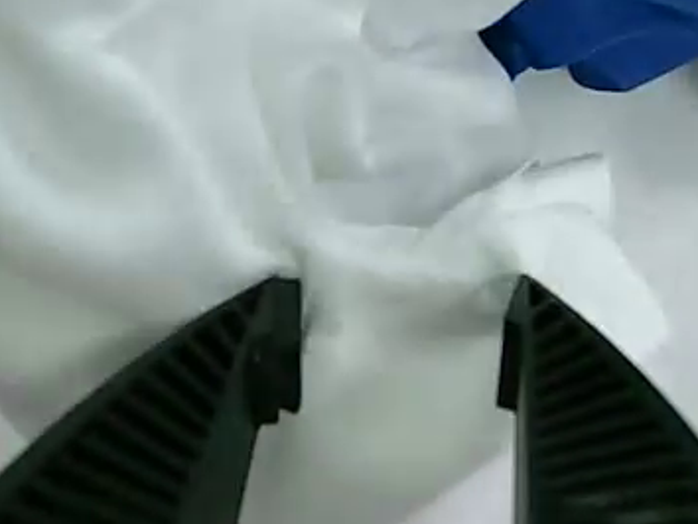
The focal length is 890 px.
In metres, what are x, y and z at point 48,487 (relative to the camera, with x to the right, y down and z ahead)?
(-0.035, 0.026, 0.107)

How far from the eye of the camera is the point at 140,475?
0.360 feet

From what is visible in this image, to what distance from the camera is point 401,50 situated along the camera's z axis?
14.5cm

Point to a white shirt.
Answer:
(68, 64)

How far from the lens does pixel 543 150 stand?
176mm

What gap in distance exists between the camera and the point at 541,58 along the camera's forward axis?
13.9cm

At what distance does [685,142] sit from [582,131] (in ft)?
0.063

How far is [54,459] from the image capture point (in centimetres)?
11.0

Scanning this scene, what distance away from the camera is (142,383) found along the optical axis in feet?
0.408

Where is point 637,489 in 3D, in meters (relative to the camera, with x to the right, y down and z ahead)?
(0.033, 0.026, 0.107)

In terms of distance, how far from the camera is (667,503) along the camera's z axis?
105 mm

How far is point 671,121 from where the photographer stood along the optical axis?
0.170m
